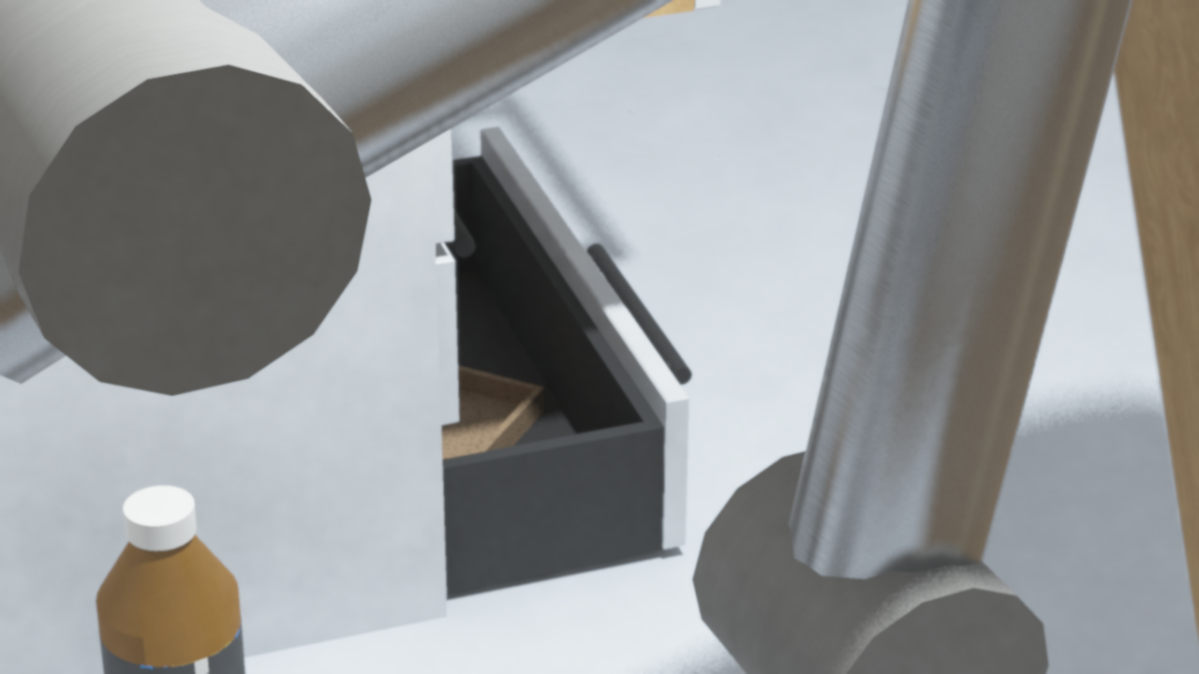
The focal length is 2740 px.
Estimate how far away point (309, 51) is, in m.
0.83
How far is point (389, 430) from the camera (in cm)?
130.1
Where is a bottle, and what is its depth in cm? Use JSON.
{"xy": [168, 595], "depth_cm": 117.5}
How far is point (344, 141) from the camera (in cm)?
81.3
